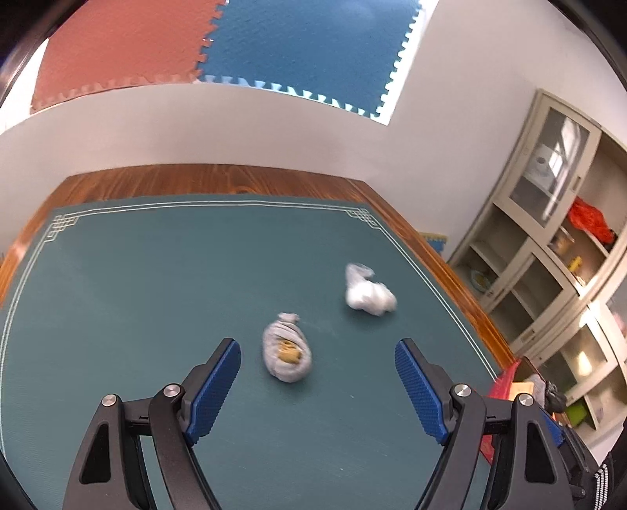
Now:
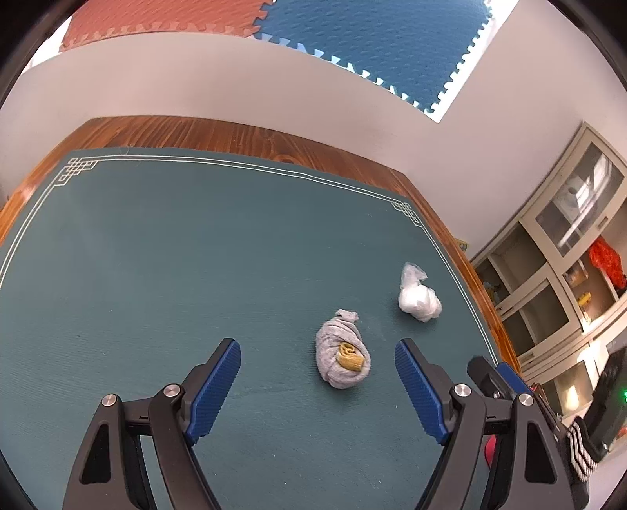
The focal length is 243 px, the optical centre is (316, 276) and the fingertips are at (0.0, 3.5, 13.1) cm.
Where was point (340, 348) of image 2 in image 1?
[281, 345]
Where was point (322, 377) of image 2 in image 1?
[270, 373]
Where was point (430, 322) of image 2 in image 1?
[386, 316]
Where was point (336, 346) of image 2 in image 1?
[277, 344]
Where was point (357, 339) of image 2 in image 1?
[297, 336]
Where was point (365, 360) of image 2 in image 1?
[303, 353]
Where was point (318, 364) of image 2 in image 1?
[265, 362]
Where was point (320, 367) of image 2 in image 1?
[267, 363]
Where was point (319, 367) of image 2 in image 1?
[266, 363]
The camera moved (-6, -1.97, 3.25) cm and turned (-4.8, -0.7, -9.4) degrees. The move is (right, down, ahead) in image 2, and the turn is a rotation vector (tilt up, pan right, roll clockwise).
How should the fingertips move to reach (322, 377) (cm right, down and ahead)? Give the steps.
Same point in image 1: (270, 373)
Lens distortion: too large to triangulate
Depth by eye ~ 19.3 cm
Right of the camera ~ 0.5 cm
Down from the camera ~ 8.6 cm
Offset = (right, down, depth) - fingertips = (0.5, 8.6, 19.3) - (0.0, 3.5, 13.1) = (0.5, 5.1, 6.2) cm
Between the fingers? no
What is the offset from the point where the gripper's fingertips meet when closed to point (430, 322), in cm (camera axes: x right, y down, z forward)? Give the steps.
Same point in image 1: (386, 316)
Lens distortion: too large to triangulate
Depth by eye ~ 30.8 cm
Right of the camera ~ 15.9 cm
Down from the camera ~ 6.5 cm
Offset = (right, down, depth) - fingertips = (15.9, 6.5, 30.8) - (0.0, 3.5, 13.1) = (15.9, 3.0, 17.7) cm
Between the fingers? no
